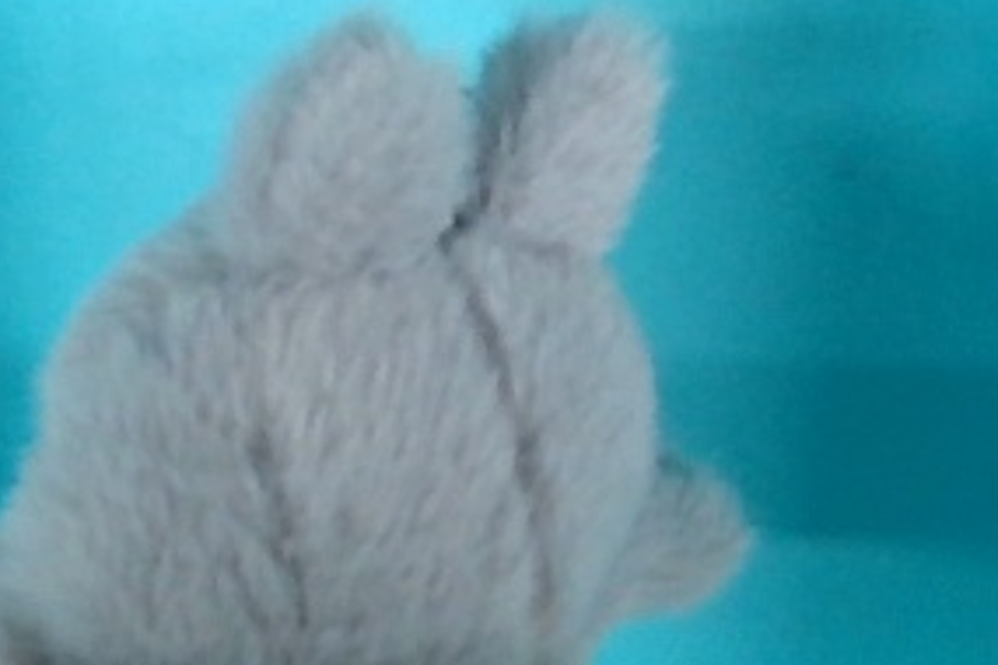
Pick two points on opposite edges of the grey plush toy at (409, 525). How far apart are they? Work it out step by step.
True size ≈ 6.0 cm
Edge pixels: (107, 288), (586, 664)
Size in the image = √((586 - 107)² + (664 - 288)²) = 609 px
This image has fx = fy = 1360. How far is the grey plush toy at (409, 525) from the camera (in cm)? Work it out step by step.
Depth = focal length × true size / size in the image = 1360 × 6.0 / 609 = 13.4 cm
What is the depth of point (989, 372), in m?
0.242
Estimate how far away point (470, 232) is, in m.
0.136
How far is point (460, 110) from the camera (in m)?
0.140
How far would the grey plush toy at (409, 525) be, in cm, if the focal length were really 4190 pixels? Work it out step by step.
Depth = focal length × true size / size in the image = 4190 × 6.0 / 609 = 41.3 cm
